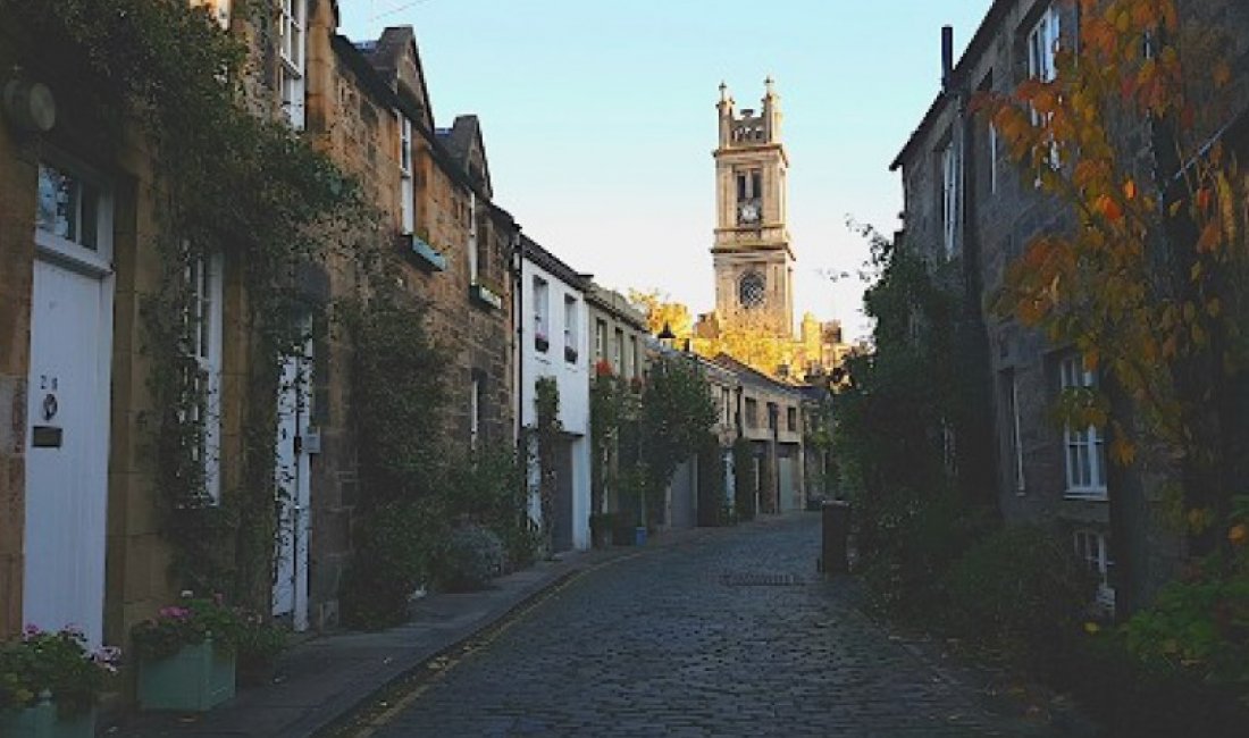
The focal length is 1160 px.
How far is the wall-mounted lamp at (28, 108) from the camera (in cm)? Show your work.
Edge pixels: (27, 78), (27, 133)
Actual size ≈ 29.6 cm
Size in pixels = 133 − 78 = 55 px
Distance from the camera = focal length × actual size / size in pixels = 1160 × 29.6 / 55 = 624.3 cm
